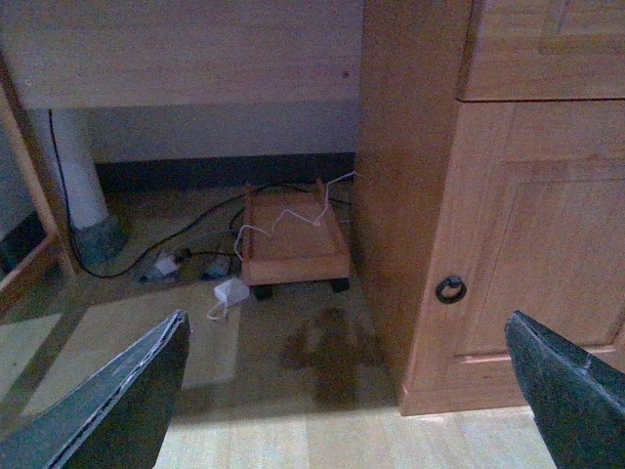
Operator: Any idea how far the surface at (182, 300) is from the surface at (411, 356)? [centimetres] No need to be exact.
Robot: 56
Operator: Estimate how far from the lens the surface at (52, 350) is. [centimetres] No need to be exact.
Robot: 79
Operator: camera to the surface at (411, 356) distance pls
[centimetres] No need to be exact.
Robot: 59
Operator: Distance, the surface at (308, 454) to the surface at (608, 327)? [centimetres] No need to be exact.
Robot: 50
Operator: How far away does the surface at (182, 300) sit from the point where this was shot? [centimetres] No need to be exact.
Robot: 91
